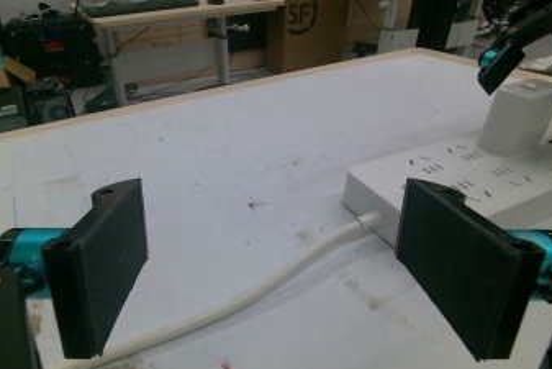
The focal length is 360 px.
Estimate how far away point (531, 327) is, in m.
0.190
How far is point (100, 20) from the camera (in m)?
1.257
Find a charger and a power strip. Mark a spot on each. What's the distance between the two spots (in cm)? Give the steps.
Charger: pixel (520, 115), depth ≈ 26.3 cm
Power strip: pixel (467, 176), depth ≈ 25.7 cm
Gap across the image ≈ 6.3 cm
Depth gap = 26.3 - 25.7 = 0.6 cm
Total distance = sqrt(gap across the image^2 + depth gap^2) = sqrt(6.3^2 + 0.6^2) = 6.3 cm
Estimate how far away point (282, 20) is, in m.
2.476
